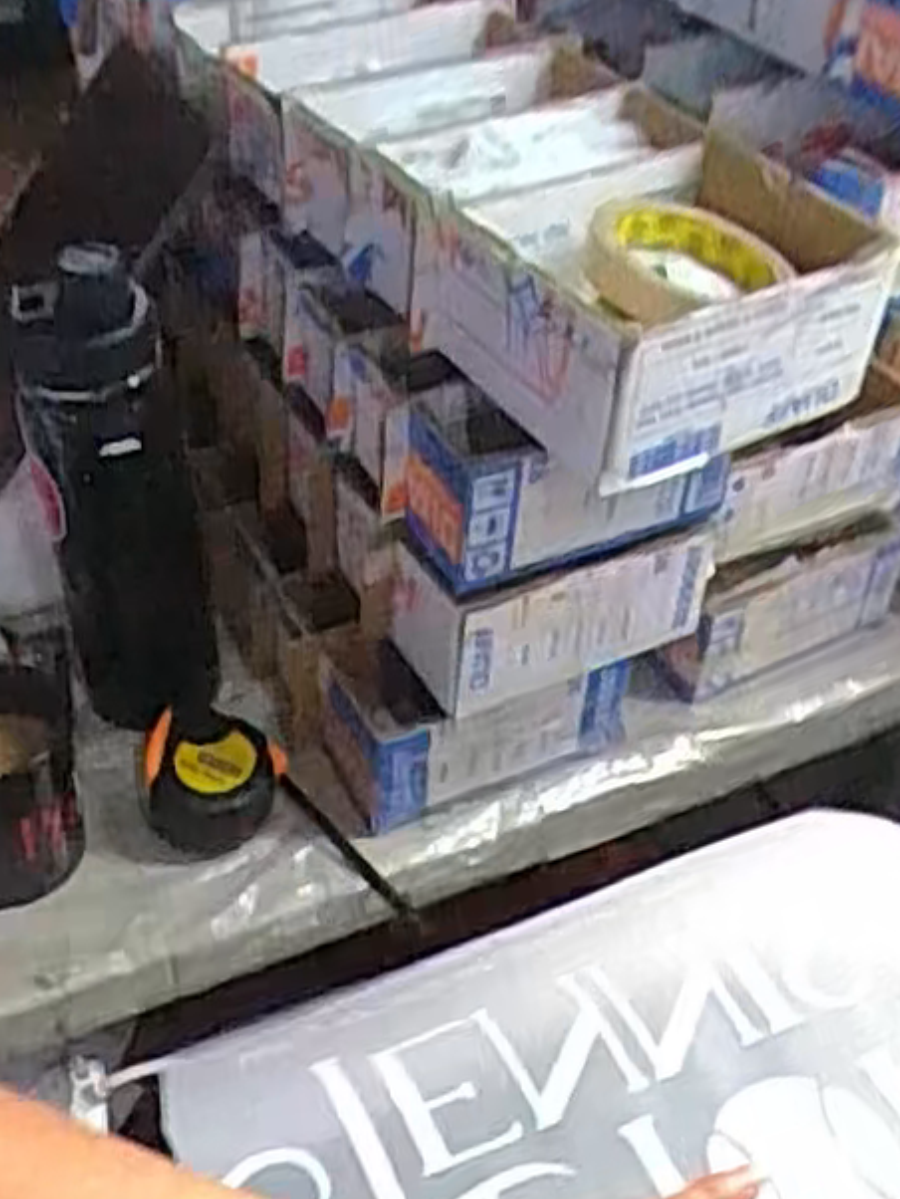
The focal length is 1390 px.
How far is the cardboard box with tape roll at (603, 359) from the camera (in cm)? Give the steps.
Endpoints: (452, 362), (891, 236)
Physical size ≈ 20.5 cm
Size in the image = √((891 − 452)² + (362 − 236)²) = 457 px
Depth = focal length × physical size / size in the image = 1390 × 20.5 / 457 = 62.4 cm
